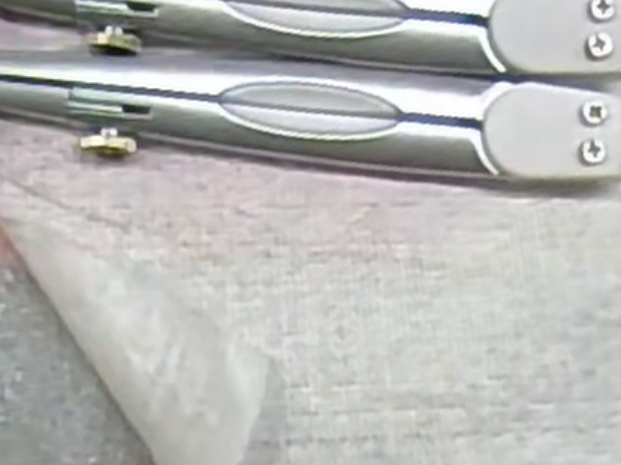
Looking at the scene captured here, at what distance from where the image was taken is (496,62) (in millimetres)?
176

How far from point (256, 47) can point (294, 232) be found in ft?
0.094

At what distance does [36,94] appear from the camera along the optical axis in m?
0.171

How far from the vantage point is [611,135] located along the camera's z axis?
0.175m

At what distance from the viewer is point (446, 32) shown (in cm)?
17.6

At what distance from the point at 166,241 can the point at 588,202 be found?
6.7cm

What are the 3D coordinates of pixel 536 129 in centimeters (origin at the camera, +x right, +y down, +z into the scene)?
(3.4, -1.6, 17.5)

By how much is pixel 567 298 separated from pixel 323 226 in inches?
1.55

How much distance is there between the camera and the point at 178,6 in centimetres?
17.2

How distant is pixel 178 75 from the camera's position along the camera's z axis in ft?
0.566

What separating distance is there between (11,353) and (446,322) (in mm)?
64

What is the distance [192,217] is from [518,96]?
0.053 metres

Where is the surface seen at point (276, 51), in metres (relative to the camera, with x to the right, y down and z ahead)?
(-0.005, -0.027, 0.174)

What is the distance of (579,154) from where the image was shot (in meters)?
0.174

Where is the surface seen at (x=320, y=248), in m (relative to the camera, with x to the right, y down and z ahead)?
(0.002, 0.002, 0.177)

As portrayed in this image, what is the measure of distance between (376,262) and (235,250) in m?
0.021

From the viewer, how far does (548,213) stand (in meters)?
0.182

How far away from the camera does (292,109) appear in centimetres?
17.5
